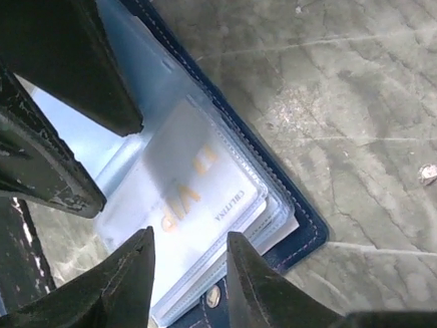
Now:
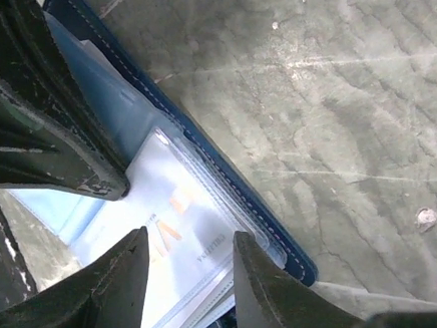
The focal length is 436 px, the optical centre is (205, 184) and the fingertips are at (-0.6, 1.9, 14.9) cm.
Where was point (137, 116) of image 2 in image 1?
[174, 83]
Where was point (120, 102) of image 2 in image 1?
[161, 69]
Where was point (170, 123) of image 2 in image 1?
[202, 93]
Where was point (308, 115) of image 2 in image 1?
[325, 87]
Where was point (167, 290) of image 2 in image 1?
[180, 257]
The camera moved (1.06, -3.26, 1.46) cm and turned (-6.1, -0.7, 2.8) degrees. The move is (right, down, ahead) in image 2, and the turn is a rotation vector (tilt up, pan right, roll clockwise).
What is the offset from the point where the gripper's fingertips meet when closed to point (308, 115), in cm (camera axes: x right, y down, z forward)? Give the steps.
Match in image 1: (325, 87)
Lens distortion: small
Without the rotation = (325, 87) rotated by (6.1, 0.7, -2.8) degrees = (328, 30)
Parallax in y = 30 - 115 = -85 px
Pixels from centre = 30 - 184 = -154 px
Depth = (focal length * move down - pixels from centre * move ahead) / parallax = (436 * (-3.26) - (-154) * 1.46) / (-85) = (-1421.36 - (-224.84)) / (-85) = -1196.52 / (-85) = 14.1 cm
Right of the camera = (x - centre x) * depth / focal length = (308 - 205) * 14.1 / 436 = 3.3 cm
Down from the camera = (y - centre y) * depth / focal length = (115 - 184) * 14.1 / 436 = -2.2 cm
From the fingertips = (right, down, depth) - fingertips = (3.3, -2.2, 14.1) - (-0.6, 1.9, 14.9) = (3.9, -4.1, -0.8) cm
Between the fingers? no
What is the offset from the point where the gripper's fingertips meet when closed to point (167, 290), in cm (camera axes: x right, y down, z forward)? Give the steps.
Match in image 1: (180, 257)
Lens distortion: small
Without the rotation = (180, 257) rotated by (6.1, 0.7, -2.8) degrees = (188, 211)
Parallax in y = 211 - 290 = -79 px
Pixels from centre = 211 - 184 = 27 px
Depth = (focal length * move down - pixels from centre * move ahead) / parallax = (436 * (-3.26) - 27 * 1.46) / (-79) = (-1421.36 - 39.42) / (-79) = -1460.78 / (-79) = 18.5 cm
Right of the camera = (x - centre x) * depth / focal length = (167 - 205) * 18.5 / 436 = -1.6 cm
Down from the camera = (y - centre y) * depth / focal length = (290 - 184) * 18.5 / 436 = 4.5 cm
From the fingertips = (right, down, depth) - fingertips = (-1.6, 4.5, 18.5) - (-0.6, 1.9, 14.9) = (-1.0, 2.6, 3.6) cm
Between the fingers? no
